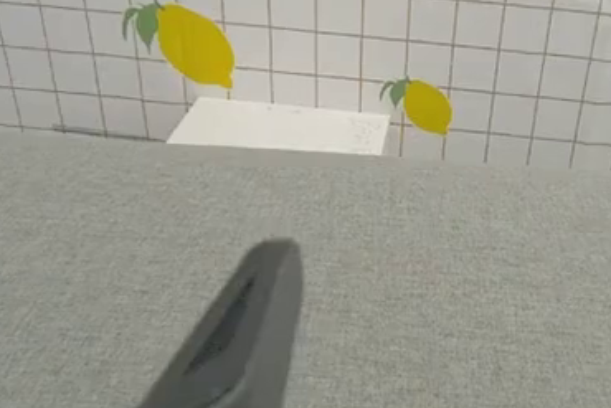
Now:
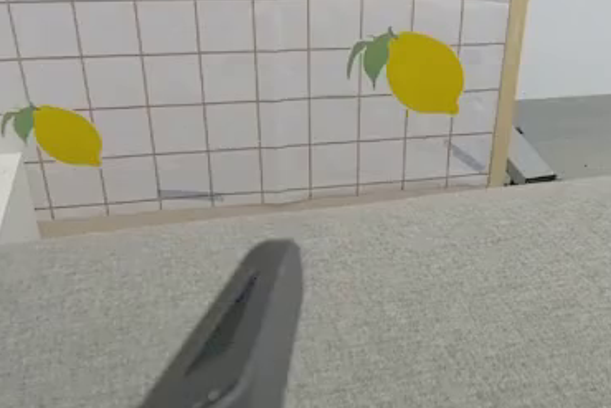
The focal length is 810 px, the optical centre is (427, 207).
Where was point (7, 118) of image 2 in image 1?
[387, 85]
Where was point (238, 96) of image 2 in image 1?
[567, 95]
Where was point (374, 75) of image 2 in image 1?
out of view
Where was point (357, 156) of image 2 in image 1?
out of view
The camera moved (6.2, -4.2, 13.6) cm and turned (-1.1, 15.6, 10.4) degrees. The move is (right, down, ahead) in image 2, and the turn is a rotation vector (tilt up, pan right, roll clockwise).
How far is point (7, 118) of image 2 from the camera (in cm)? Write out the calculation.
Match in image 1: (387, 85)
Lens distortion: small
Without the rotation = (387, 85) rotated by (1.1, -15.6, -10.4) degrees = (133, 92)
Shift in x = 133 − 7 = 126 px
Pixels from centre = 133 − 427 = -294 px
Depth = (focal length × move right − pixels from centre × move ahead) / shift = (810 × 6.2 − (-294) × 13.6) / 126 = (5022 − (-3998.4)) / 126 = 9020.4 / 126 = 71.6 cm
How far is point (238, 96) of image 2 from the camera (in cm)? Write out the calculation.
Match in image 1: (567, 95)
Lens distortion: small
Without the rotation = (567, 95) rotated by (1.1, -15.6, -10.4) degrees = (322, 76)
Shift in x = 322 − 238 = 84 px
Pixels from centre = 322 − 427 = -105 px
Depth = (focal length × move right − pixels from centre × move ahead) / shift = (810 × 6.2 − (-105) × 13.6) / 84 = (5022 − (-1428)) / 84 = 6450 / 84 = 76.8 cm
